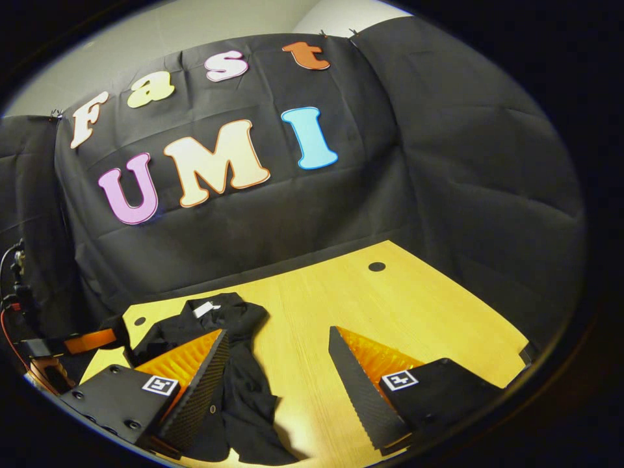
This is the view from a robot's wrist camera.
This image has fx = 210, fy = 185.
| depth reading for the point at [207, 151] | 27 in |
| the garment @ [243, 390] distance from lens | 10 in |
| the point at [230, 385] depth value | 10 in |
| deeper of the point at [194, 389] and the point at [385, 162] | the point at [385, 162] |
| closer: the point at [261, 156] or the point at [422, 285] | the point at [422, 285] |
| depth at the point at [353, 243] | 37 in |
